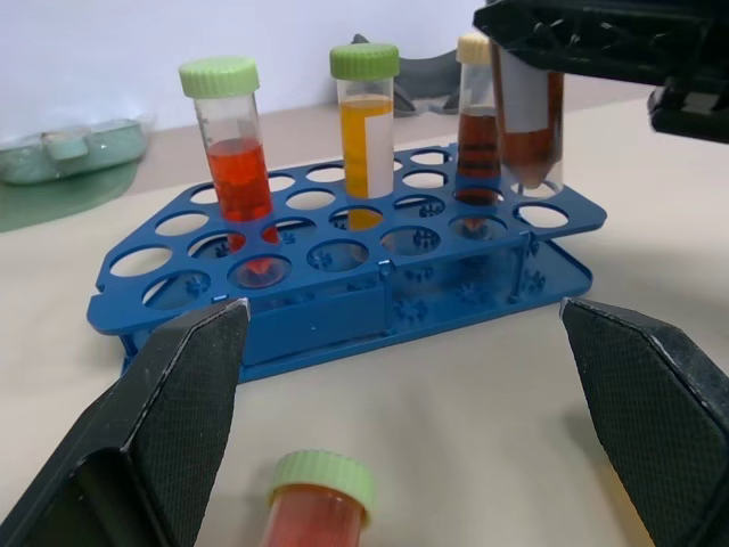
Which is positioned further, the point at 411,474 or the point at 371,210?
the point at 371,210

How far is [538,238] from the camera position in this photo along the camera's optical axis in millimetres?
212

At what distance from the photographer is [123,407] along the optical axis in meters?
0.060

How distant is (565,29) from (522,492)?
0.150m

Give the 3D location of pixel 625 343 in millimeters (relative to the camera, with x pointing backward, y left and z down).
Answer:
(-77, -45, 12)

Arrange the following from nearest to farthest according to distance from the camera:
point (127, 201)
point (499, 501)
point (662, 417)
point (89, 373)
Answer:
point (662, 417) → point (499, 501) → point (89, 373) → point (127, 201)

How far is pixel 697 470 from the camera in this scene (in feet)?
0.200

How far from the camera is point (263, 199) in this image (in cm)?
23.7

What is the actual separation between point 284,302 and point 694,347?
0.149 m

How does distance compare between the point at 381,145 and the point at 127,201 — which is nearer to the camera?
the point at 381,145

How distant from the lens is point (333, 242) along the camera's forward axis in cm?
21.8

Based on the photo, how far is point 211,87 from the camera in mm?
194

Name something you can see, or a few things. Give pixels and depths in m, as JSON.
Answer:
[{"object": "cream cap", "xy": [473, 49], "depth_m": 0.232}, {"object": "yellow tube", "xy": [365, 125], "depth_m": 0.229}, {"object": "red tube", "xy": [232, 165], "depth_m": 0.220}]

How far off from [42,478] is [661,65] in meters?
0.168

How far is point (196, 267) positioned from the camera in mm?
202

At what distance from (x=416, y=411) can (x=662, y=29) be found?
150mm

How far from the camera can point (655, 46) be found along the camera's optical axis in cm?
12.7

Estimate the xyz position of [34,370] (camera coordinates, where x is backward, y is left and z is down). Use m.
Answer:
(-0.211, 0.155, 0.045)
